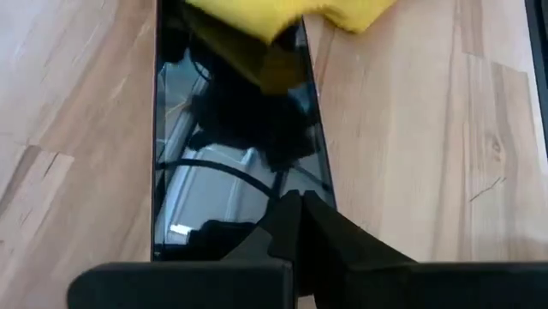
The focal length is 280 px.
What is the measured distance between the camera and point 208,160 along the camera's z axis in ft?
0.437

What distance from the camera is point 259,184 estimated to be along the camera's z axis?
0.434ft

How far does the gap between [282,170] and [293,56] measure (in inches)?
2.64

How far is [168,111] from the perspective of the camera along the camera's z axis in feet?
0.444

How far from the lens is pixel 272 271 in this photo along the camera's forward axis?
0.034 m

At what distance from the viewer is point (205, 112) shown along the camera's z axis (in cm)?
14.0

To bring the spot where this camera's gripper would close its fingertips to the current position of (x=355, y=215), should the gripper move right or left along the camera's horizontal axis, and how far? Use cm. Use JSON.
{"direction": "right", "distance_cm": 3.0}

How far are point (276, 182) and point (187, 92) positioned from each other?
6.5cm

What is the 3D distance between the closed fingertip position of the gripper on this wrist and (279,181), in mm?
27

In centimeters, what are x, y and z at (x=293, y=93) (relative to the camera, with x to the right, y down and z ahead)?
(0.9, -3.5, 15.1)

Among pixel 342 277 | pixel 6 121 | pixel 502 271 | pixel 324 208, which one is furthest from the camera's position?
pixel 6 121

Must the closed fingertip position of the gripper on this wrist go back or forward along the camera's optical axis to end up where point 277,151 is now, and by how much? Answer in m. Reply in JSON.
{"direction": "forward", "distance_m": 0.028}

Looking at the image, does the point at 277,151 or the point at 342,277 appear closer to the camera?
the point at 342,277

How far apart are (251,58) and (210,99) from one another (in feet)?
0.110

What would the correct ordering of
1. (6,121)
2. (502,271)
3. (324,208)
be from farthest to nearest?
(6,121)
(324,208)
(502,271)

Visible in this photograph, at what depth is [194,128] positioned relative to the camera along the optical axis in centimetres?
13.7

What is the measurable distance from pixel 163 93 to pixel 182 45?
3.0 cm

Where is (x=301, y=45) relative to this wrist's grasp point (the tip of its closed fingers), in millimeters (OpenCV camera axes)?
(4, -82, 48)

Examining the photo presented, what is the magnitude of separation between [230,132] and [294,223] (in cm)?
7.4

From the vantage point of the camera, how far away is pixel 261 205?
0.423 feet

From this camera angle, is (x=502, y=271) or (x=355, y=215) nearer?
(x=502, y=271)

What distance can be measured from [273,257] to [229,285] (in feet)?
0.082

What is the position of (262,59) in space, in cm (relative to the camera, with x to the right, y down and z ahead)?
(-0.8, -5.4, 15.4)

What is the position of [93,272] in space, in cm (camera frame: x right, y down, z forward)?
(-2.3, 1.5, 3.5)

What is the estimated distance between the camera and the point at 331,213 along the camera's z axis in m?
0.084

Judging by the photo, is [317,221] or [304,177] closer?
[317,221]

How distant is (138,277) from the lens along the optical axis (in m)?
0.034
